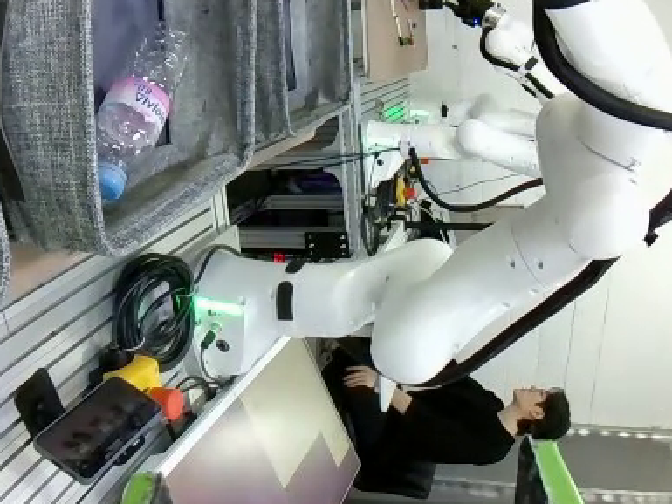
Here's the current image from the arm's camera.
(1) Given 50 centimeters, is point (280, 476) nearer the camera than that? Return a boolean.
Solution: False
(2) In this image, which is closer: point (117, 177) or point (585, 469)? Answer in a sentence.
Solution: Point (117, 177) is closest.
(3) I need to know if point (9, 81) is closer than 20 centimeters to the camera. Return a boolean.
Solution: False
(4) Please tell me whether point (285, 478) or point (91, 224) is farther from the camera. Tell me briefly.
Solution: Point (285, 478), I'd say.
(5) Compute the norm of the vector from point (285, 478) to point (117, 177). Tell me briefly.
Solution: Around 73.1 centimeters.
(6) How much distance separates the camera from point (105, 88)? Answer in a sentence.
Solution: It's about 50.4 centimeters away.
